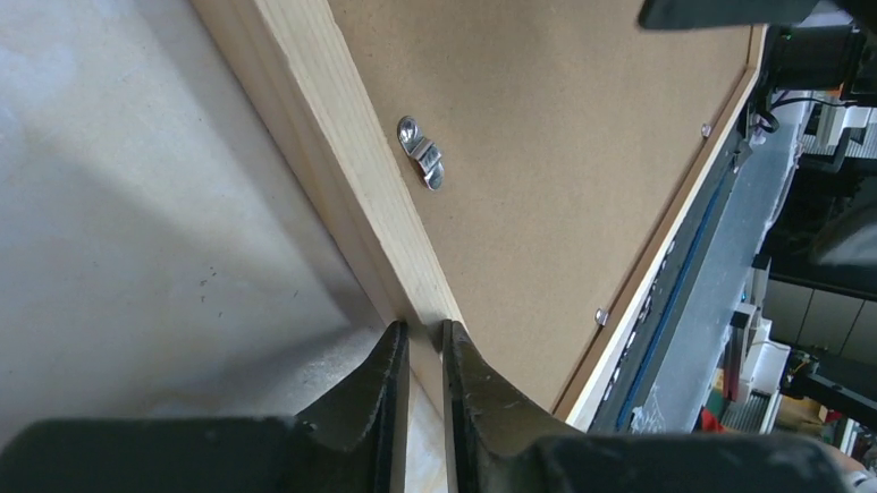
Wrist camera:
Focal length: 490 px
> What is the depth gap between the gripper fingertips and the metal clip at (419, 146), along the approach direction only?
Looks like 41 mm.
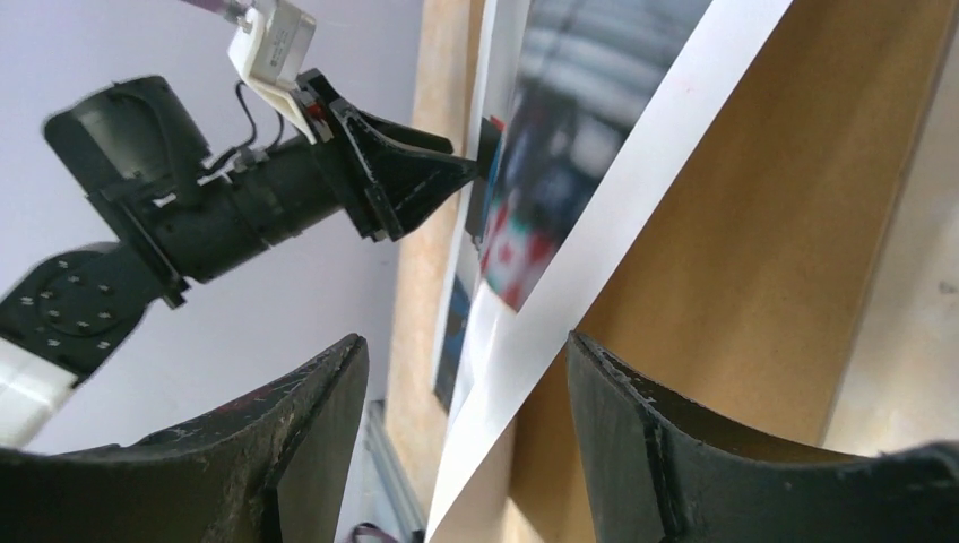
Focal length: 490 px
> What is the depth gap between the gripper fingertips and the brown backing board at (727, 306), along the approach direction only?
Looks like 33 mm.
